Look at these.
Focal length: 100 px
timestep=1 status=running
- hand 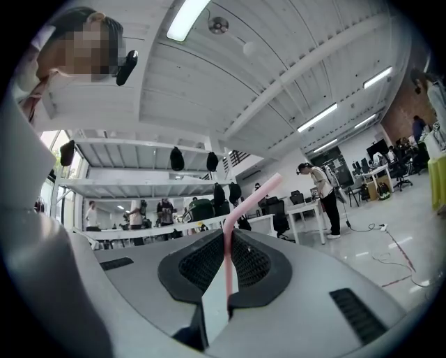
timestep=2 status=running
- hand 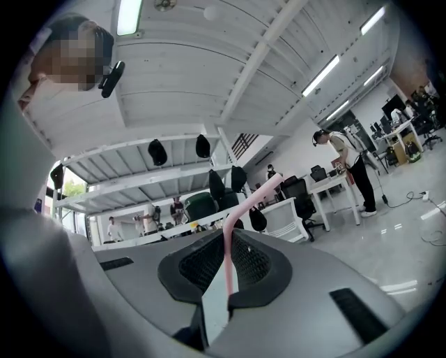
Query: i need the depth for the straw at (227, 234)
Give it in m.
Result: around 0.10 meters
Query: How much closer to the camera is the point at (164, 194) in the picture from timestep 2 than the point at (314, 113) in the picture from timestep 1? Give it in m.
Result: 1.08 meters
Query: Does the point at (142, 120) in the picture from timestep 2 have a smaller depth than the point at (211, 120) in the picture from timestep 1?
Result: yes
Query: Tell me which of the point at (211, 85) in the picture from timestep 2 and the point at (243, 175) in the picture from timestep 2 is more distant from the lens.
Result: the point at (211, 85) in the picture from timestep 2
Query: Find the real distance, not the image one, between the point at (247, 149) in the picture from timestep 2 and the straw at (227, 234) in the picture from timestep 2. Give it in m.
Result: around 4.96 meters
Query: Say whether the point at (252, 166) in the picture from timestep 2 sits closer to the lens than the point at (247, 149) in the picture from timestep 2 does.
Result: no
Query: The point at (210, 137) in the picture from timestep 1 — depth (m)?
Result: around 2.19 meters
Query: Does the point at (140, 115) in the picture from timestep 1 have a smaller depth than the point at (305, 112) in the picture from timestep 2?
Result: yes
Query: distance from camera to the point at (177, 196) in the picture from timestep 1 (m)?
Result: around 1.47 meters
